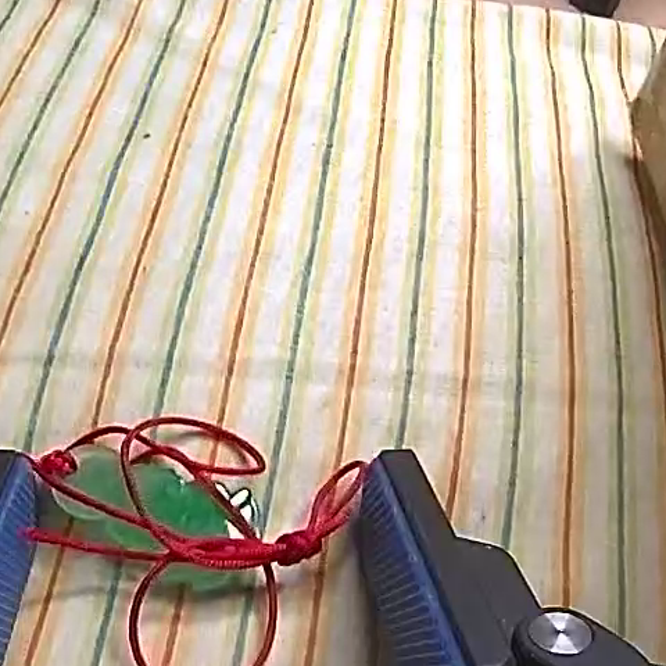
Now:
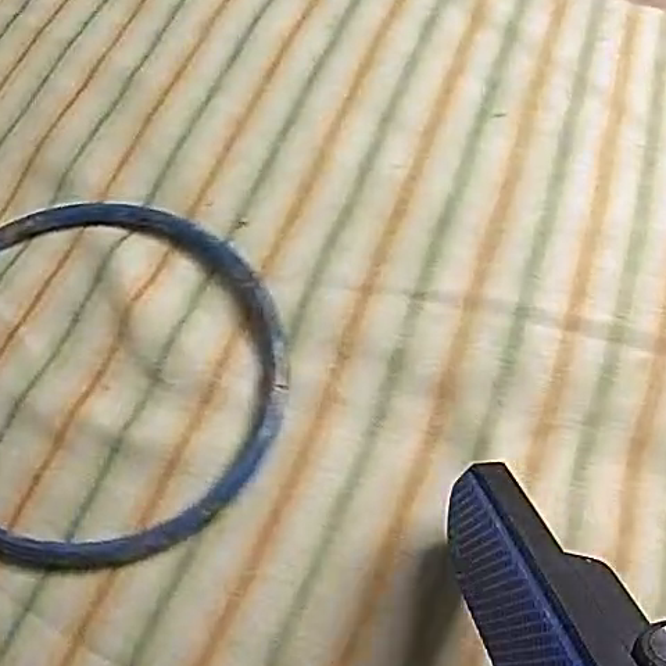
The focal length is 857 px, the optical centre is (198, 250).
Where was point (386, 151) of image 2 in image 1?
[17, 197]
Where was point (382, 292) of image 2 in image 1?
[9, 361]
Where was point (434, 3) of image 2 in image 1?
[83, 21]
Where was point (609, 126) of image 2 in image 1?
[279, 128]
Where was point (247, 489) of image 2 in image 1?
out of view
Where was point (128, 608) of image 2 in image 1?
out of view
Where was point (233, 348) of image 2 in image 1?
out of view
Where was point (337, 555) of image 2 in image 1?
out of view
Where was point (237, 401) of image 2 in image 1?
out of view
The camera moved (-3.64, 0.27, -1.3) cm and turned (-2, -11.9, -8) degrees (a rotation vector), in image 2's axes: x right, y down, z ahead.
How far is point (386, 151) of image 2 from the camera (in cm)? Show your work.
Same point in image 1: (17, 197)
Lens distortion: small
Corrected for the turn = (17, 197) rotated by (2, 11.9, 8) degrees = (208, 156)
Parallax in x = 208 - 386 = -178 px
Pixels from centre = 208 - 198 = 10 px
Depth = (focal length * move right - pixels from centre * move ahead) / parallax = (857 * (-3.64) - 10 * (-1.3)) / (-178) = (-3119.48 - (-13)) / (-178) = -3106.48 / (-178) = 17.5 cm
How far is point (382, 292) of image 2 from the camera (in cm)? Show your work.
Same point in image 1: (9, 361)
Lens distortion: small
Corrected for the turn = (9, 361) rotated by (2, 11.9, 8) degrees = (179, 314)
Parallax in x = 179 - 382 = -203 px
Pixels from centre = 179 - 198 = -19 px
Depth = (focal length * move right - pixels from centre * move ahead) / parallax = (857 * (-3.64) - (-19) * (-1.3)) / (-203) = (-3119.48 - 24.7) / (-203) = -3144.18 / (-203) = 15.5 cm
